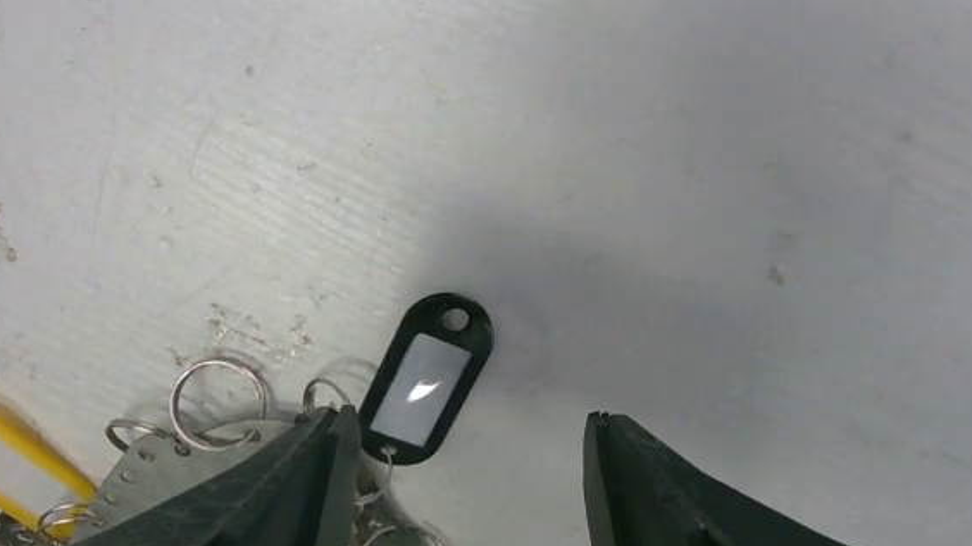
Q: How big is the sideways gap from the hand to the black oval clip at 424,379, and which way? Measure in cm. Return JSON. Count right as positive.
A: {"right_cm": -1.1}
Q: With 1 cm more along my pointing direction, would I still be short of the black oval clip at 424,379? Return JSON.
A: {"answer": true}
